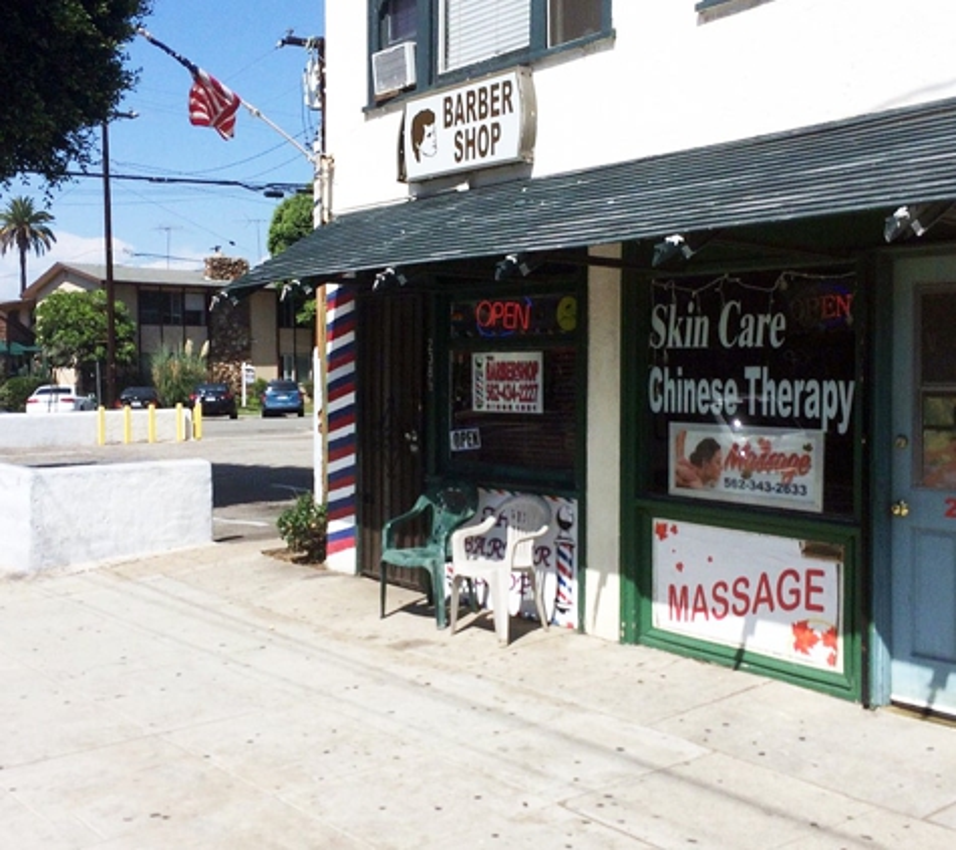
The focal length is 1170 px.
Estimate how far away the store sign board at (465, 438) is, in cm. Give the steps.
Edges: (449, 439), (481, 439)
True size: about 23.6 cm
Size in the image = 481 - 449 = 32 px
Distance = focal length * true size / size in the image = 1170 * 23.6 / 32 = 862.9 cm
